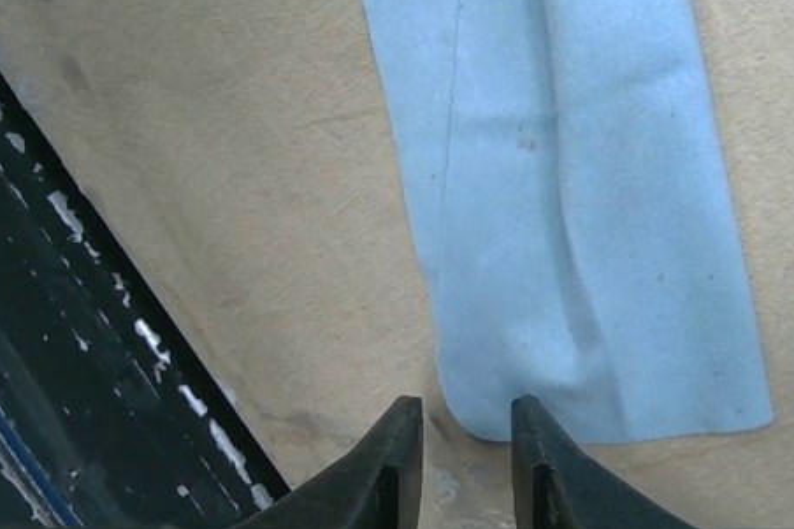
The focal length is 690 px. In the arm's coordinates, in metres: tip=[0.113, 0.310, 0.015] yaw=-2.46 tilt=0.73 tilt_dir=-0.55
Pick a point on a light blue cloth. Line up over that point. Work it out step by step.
Light blue cloth: at (536, 37)
Going straight down, the gripper lands at: (475, 402)
Gap right in the image ≈ 0.015 m
Gap up in the image ≈ 0.075 m
Image right, in the arm's axes = (cos(yaw), sin(yaw)) = (cos(-2.46), sin(-2.46)) = (-0.777, -0.630)
Image up, in the arm's axes = (-sin(yaw), cos(yaw)) = (0.630, -0.777)
Move = gap right * image right + gap up * image up = 0.015 * (-0.777, -0.630) + 0.075 * (0.630, -0.777) = (0.036, -0.068) m
Target = tip + move = (0.113, 0.310) + (0.036, -0.068) = (0.149, 0.242) m
Distance to move = sqrt(0.036^2 + (-0.068)^2) = 0.077 m
Already lined up (within 0.02 m)? 0.077 >= 0.02, so no
